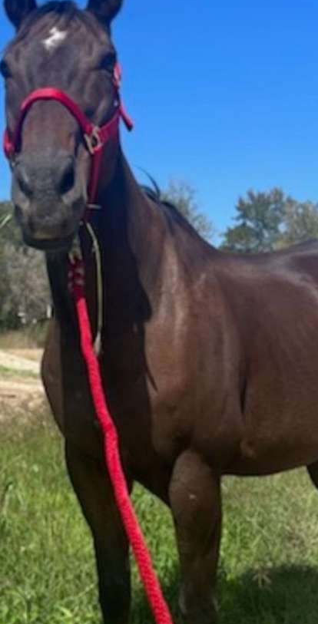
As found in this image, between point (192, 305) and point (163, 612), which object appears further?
point (192, 305)

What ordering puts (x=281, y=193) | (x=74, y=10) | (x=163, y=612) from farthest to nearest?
(x=281, y=193)
(x=74, y=10)
(x=163, y=612)

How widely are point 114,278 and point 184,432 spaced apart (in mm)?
558

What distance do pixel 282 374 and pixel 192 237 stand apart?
68 cm

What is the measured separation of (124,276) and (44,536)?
200 centimetres

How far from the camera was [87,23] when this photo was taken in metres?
2.34

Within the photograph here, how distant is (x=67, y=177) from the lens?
1.98 metres

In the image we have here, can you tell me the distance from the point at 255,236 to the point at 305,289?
54.6m

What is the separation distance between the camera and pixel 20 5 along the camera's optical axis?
250 centimetres

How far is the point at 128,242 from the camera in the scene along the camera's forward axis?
2673mm

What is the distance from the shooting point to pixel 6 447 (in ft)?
18.4

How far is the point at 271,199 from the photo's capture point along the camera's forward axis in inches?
2304

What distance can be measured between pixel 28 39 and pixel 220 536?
5.81 feet

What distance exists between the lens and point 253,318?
10.5 feet

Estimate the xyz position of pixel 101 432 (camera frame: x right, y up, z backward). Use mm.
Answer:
(-191, -402, -2640)

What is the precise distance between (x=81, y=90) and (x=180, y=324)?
852 millimetres

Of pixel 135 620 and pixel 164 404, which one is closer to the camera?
pixel 164 404

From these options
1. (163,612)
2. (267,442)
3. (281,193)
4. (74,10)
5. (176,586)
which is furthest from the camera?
(281,193)

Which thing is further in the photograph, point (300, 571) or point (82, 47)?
point (300, 571)

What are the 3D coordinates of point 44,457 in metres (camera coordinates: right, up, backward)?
(-0.79, -1.01, -5.50)

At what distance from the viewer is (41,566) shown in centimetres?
376

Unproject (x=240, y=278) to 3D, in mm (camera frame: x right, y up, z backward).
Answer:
(343, 141, -3351)

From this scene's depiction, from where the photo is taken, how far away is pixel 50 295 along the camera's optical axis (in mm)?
2719
